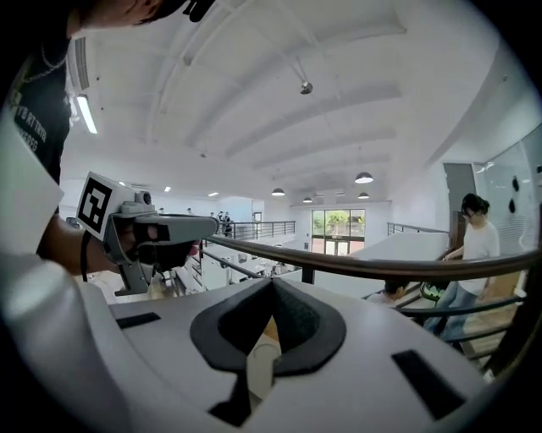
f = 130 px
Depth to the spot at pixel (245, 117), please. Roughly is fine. 2.9 meters
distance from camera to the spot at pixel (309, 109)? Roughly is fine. 2.6 meters
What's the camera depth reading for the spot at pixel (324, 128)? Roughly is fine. 3.2 meters
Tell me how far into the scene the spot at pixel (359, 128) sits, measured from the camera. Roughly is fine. 2.8 meters
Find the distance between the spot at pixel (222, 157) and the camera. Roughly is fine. 4.8 meters
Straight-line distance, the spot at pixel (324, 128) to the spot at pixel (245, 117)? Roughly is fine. 2.3 meters
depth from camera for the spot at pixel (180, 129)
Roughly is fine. 2.9 meters
